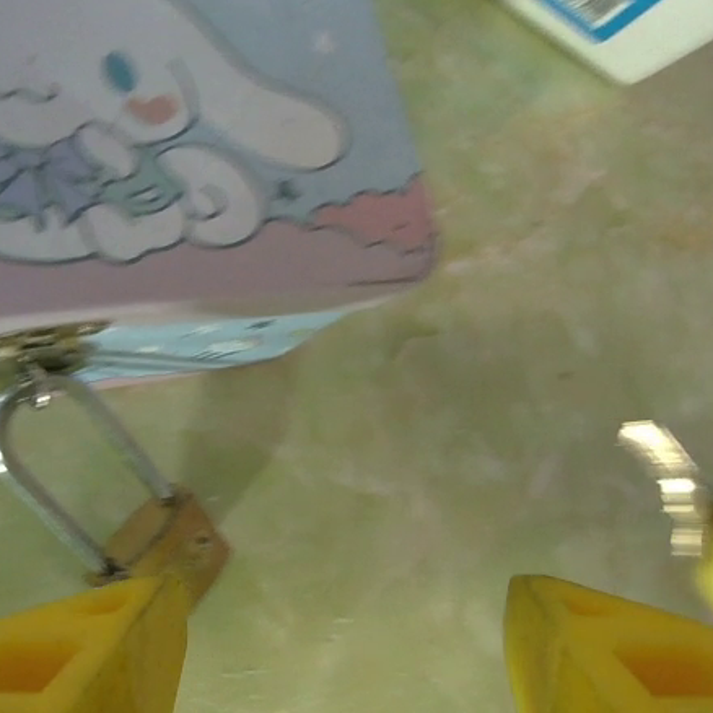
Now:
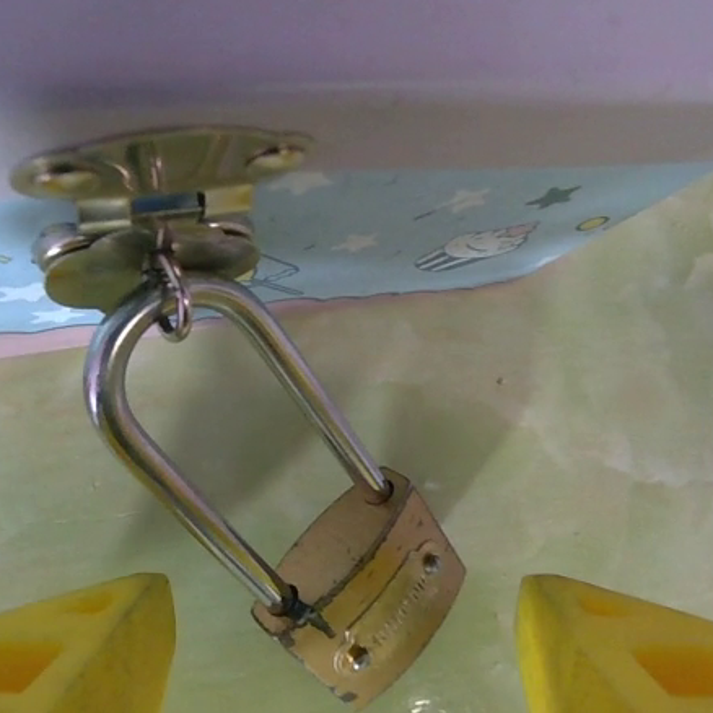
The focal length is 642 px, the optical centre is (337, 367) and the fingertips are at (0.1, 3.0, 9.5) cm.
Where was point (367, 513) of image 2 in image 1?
[158, 512]
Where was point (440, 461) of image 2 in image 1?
[220, 481]
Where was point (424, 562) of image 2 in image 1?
[197, 542]
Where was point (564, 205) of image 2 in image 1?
[271, 327]
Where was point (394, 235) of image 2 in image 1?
[170, 345]
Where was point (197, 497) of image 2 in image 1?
[55, 509]
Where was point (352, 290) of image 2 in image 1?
[155, 371]
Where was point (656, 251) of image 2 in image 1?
[374, 336]
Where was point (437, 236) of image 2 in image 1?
[198, 344]
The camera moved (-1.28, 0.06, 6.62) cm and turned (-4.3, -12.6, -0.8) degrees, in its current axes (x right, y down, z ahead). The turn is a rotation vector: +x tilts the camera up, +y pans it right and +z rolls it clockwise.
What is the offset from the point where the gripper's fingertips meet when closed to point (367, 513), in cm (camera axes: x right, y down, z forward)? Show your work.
Match in image 1: (158, 512)
Lens distortion: small
Without the rotation = (158, 512) rotated by (4.3, 12.6, 0.8) degrees = (303, 456)
Disparity in x = 303 − 367 = -64 px
Pixels from centre = 303 − 337 = -34 px
Depth = (focal length × move right − pixels from centre × move ahead) / disparity = (642 × (-1.28) − (-34) × 6.62) / (-64) = (-821.76 − (-225.08)) / (-64) = -596.68 / (-64) = 9.3 cm
Right of the camera = (x − centre x) × depth / focal length = (367 − 337) × 9.3 / 642 = 0.4 cm
Down from the camera = (y − centre y) × depth / focal length = (513 − 367) × 9.3 / 642 = 2.1 cm
From the fingertips = (right, down, depth) − fingertips = (0.4, 2.1, 9.3) − (0.1, 3.0, 9.5) = (0.3, -0.9, -0.2) cm
Between the fingers? yes
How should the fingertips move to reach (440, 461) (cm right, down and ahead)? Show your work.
Match in image 1: (220, 481)
Lens distortion: small
Without the rotation = (220, 481) rotated by (4.3, 12.6, 0.8) degrees = (362, 430)
Disparity in x = 362 − 440 = -78 px
Pixels from centre = 362 − 337 = 25 px
Depth = (focal length × move right − pixels from centre × move ahead) / disparity = (642 × (-1.28) − 25 × 6.62) / (-78) = (-821.76 − 165.5) / (-78) = -987.26 / (-78) = 12.7 cm
Right of the camera = (x − centre x) × depth / focal length = (440 − 337) × 12.7 / 642 = 2.0 cm
Down from the camera = (y − centre y) × depth / focal length = (461 − 367) × 12.7 / 642 = 1.9 cm
From the fingertips = (right, down, depth) − fingertips = (2.0, 1.9, 12.7) − (0.1, 3.0, 9.5) = (1.9, -1.1, 3.2) cm
Between the fingers? no
